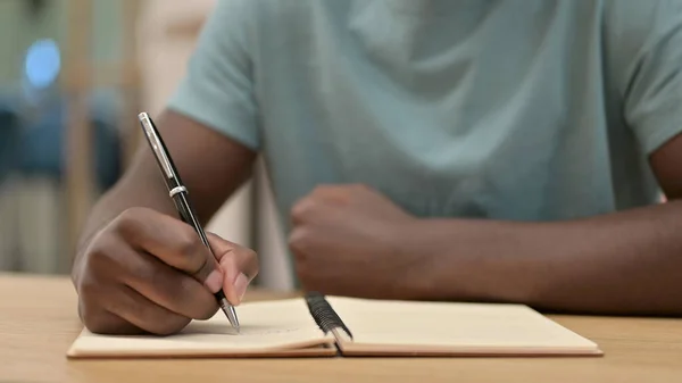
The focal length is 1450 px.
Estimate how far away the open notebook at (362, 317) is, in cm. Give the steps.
Edges: (73, 341), (591, 341)
Real size ≈ 24.7 cm
Size in pixels = 591 - 73 = 518 px
Distance = focal length · real size / size in pixels = 1450 · 24.7 / 518 = 69.1 cm
